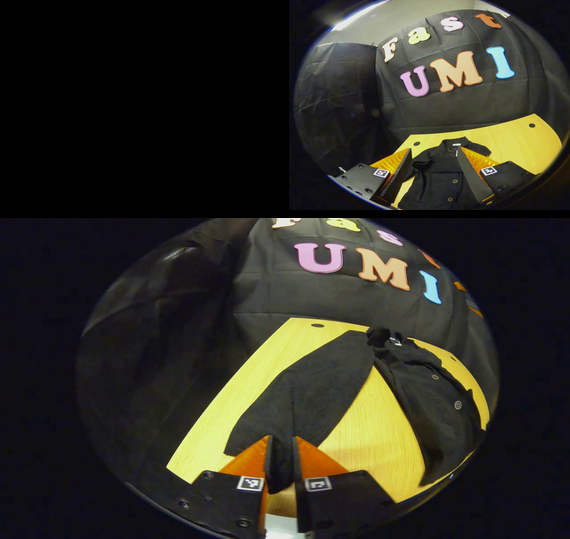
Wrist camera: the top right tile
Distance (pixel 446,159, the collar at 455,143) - 12.0 cm
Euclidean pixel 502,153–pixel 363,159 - 121.6 cm
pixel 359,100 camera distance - 81.4 cm
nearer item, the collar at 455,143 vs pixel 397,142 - the collar at 455,143
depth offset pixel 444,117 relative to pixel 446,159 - 38.7 cm
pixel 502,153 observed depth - 28.6 cm
